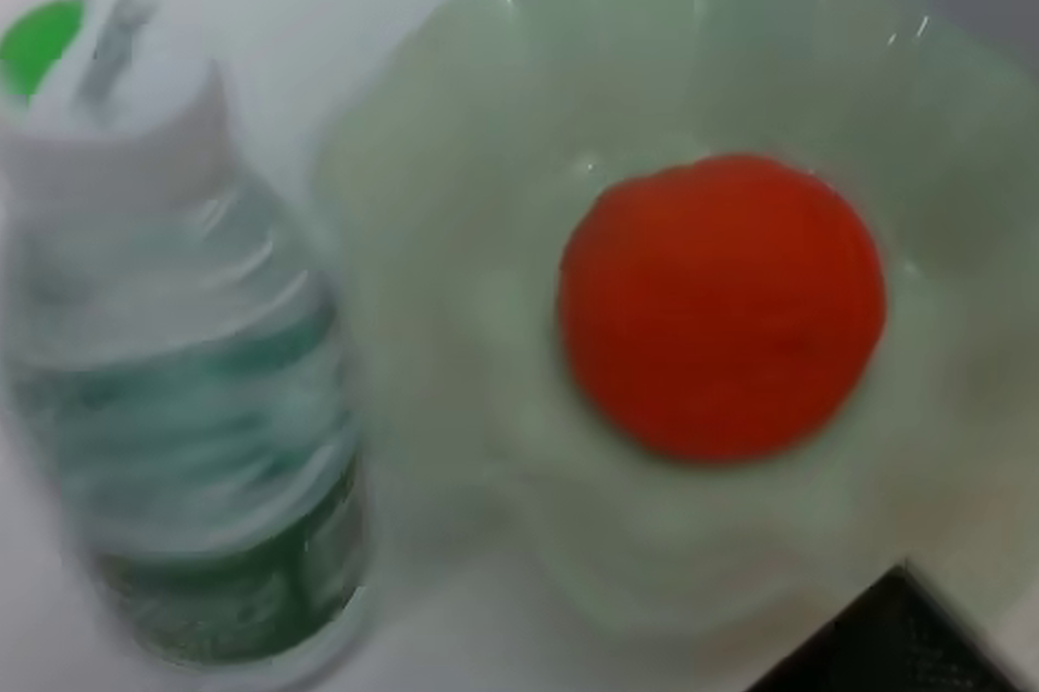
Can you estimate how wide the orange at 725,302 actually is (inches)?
3.1in
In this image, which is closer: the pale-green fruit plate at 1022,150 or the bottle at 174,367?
the bottle
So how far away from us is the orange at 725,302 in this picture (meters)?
0.317m
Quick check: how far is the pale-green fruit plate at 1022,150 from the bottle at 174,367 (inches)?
9.8in
